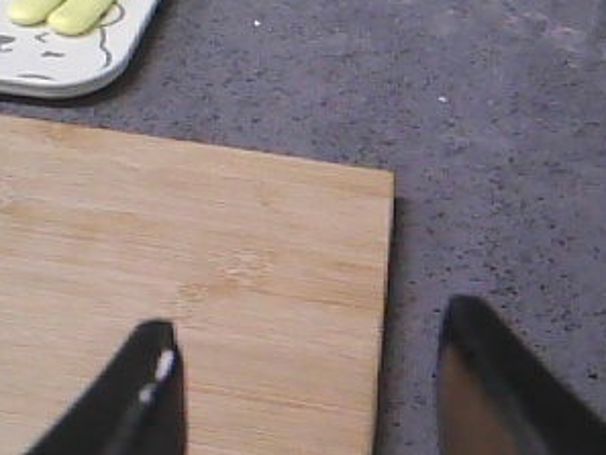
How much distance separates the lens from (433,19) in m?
0.57

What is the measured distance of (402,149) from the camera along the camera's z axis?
46.9 cm

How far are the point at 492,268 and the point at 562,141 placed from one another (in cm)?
10.9

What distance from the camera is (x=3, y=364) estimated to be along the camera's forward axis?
332mm

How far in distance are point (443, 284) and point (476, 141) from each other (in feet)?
0.35

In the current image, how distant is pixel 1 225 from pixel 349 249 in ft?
0.43

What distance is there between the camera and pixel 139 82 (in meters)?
0.49

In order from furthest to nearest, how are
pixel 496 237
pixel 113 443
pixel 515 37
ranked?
pixel 515 37
pixel 496 237
pixel 113 443

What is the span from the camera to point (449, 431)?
4.29 inches

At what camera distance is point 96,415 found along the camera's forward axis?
0.302 ft

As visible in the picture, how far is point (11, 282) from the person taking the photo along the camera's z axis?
0.36 m

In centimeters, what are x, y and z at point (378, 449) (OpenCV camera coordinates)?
(2.4, 7.0, 33.3)

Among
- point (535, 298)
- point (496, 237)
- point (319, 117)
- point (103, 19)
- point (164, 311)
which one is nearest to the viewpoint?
point (164, 311)

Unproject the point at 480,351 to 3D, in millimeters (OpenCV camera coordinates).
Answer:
(17, 12, 101)

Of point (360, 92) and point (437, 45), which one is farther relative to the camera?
point (437, 45)

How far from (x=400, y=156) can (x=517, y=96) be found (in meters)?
0.09

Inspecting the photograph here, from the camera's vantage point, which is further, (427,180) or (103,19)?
(103,19)

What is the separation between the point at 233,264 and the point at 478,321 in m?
0.27

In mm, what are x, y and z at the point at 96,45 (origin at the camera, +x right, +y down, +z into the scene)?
(-106, -93, 509)

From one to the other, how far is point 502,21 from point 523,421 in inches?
20.46

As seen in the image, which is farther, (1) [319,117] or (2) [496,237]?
(1) [319,117]

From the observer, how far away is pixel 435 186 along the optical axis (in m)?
0.45

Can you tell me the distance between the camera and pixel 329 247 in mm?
385
